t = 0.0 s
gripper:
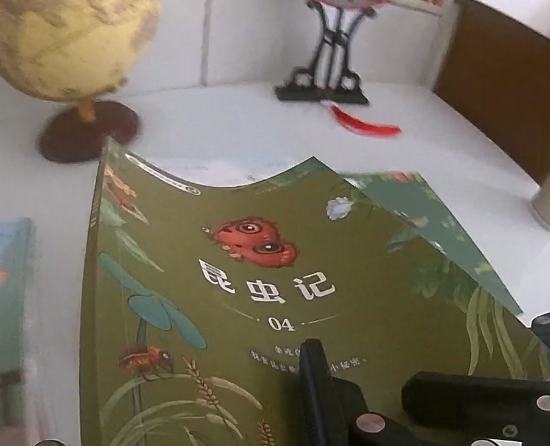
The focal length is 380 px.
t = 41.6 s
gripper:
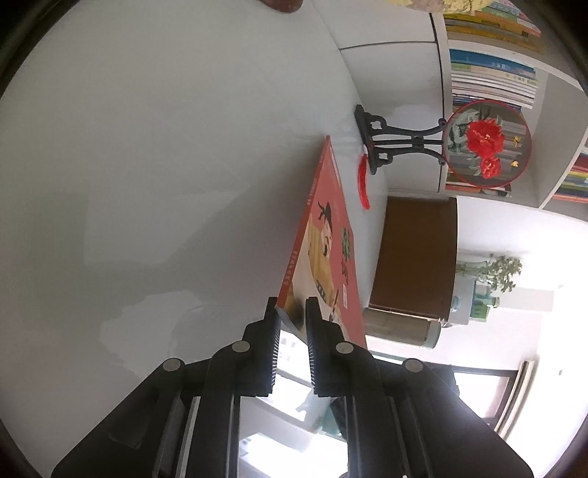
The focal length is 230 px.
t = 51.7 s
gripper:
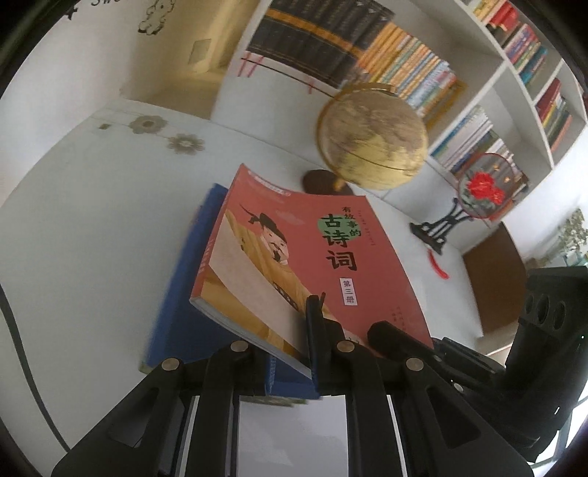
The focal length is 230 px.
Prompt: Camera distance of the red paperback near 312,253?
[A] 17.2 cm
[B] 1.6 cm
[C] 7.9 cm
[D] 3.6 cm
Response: [A]

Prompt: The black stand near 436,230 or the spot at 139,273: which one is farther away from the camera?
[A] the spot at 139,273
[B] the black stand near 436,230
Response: [B]

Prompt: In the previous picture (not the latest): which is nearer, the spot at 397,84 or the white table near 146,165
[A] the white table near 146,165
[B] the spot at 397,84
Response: [A]

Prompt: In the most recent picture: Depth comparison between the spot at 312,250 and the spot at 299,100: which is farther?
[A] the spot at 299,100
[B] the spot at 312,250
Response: [A]

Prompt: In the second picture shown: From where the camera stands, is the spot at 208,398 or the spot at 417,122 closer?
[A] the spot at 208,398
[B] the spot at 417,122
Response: [A]

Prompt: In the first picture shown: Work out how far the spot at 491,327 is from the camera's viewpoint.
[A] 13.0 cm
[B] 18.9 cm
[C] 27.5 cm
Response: [A]

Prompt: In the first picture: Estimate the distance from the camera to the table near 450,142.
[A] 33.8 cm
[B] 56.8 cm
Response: [B]

